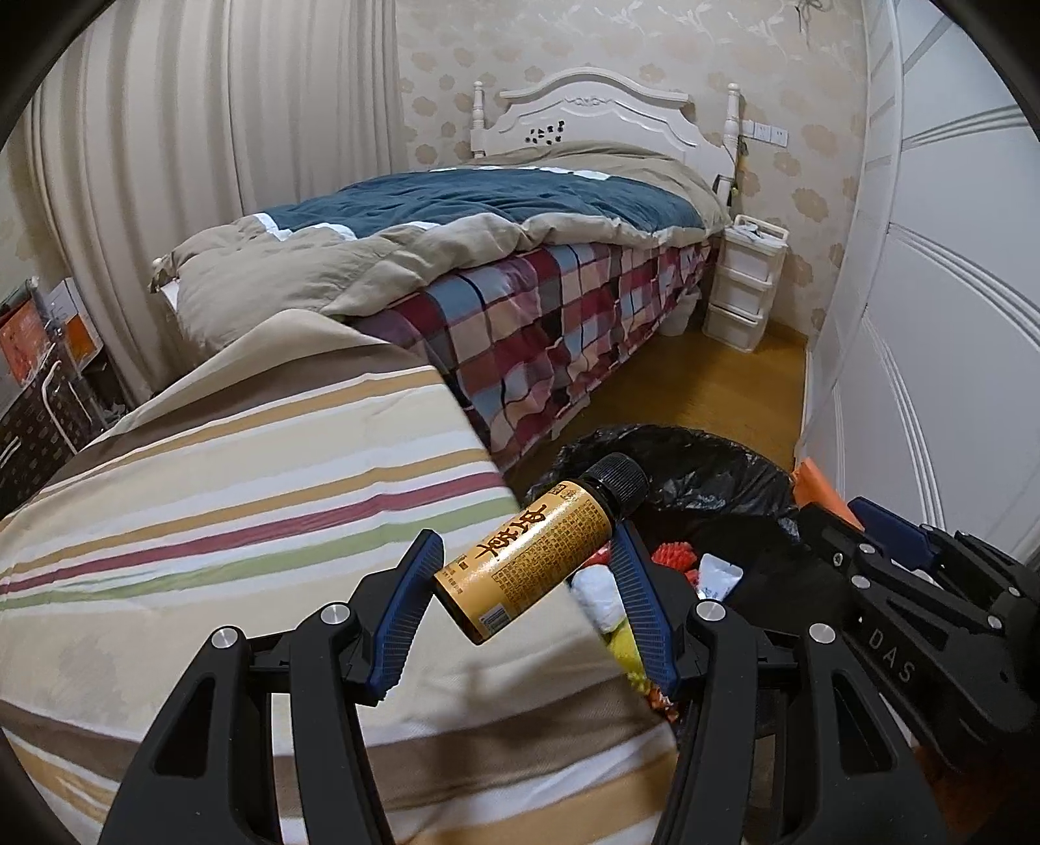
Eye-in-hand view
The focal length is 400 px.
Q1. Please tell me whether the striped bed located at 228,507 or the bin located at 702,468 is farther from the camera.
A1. bin

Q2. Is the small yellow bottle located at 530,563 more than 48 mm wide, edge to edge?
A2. No.

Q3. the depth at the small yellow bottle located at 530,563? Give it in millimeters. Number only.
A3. 98

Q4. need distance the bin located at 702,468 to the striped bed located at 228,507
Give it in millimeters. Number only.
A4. 373

